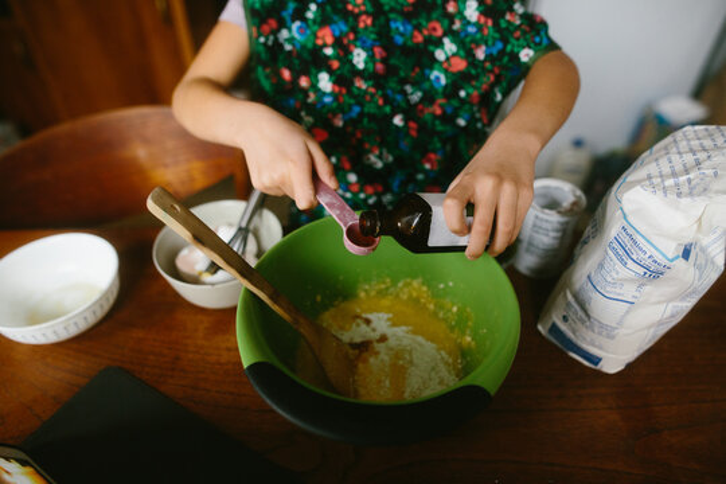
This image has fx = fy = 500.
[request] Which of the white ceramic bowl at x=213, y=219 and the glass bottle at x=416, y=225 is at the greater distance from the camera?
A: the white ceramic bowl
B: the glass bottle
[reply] A
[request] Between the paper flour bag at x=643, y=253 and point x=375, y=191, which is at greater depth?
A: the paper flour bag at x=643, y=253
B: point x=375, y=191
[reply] B
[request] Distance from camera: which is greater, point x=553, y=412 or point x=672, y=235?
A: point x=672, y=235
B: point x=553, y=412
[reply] B
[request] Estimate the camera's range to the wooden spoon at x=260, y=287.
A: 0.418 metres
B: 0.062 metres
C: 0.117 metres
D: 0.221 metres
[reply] A
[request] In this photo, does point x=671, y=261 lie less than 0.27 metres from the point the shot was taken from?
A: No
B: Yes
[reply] A
